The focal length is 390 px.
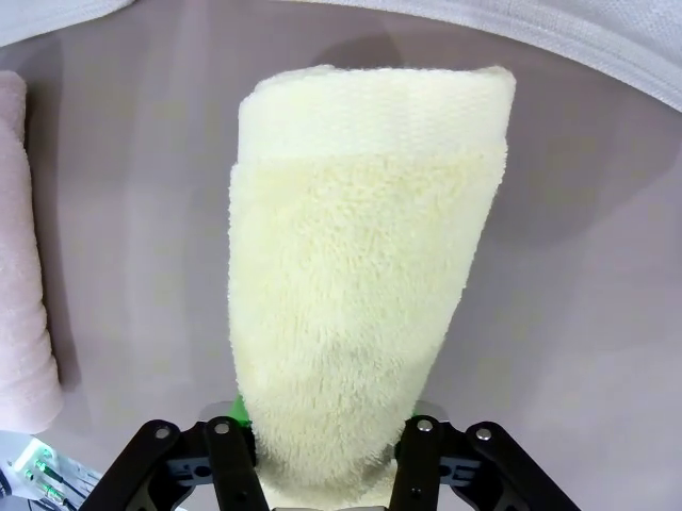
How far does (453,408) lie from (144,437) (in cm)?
14.6

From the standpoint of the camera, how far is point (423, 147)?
0.074 m

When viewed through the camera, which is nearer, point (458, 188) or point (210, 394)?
point (458, 188)

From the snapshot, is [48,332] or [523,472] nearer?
[523,472]

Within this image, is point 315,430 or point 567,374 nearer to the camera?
point 315,430

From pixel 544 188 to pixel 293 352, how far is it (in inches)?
4.55

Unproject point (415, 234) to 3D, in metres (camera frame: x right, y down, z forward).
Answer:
(0.016, -0.006, 0.081)

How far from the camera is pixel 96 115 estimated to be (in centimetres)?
14.9

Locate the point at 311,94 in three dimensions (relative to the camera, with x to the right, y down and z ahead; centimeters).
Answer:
(-0.6, -3.5, 7.5)

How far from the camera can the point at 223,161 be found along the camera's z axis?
150 millimetres

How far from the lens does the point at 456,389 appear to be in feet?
0.575

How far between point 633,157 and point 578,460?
0.591ft

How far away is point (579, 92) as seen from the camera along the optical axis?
12.2 centimetres

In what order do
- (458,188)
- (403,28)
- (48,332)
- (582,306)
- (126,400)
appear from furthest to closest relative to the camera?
(126,400) → (48,332) → (582,306) → (403,28) → (458,188)

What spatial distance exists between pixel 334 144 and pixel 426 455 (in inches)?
3.04

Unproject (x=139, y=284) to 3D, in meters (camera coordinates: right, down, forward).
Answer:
(-0.102, 0.011, 0.177)

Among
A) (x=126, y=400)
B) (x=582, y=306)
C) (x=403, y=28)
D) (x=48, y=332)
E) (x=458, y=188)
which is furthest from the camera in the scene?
(x=126, y=400)

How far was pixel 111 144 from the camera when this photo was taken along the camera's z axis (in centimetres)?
15.3

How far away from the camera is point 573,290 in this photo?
0.495 feet

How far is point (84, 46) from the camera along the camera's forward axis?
0.137m

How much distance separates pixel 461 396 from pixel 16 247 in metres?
0.241

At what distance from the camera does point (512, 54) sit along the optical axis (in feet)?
0.400

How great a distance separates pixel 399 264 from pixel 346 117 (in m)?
0.033
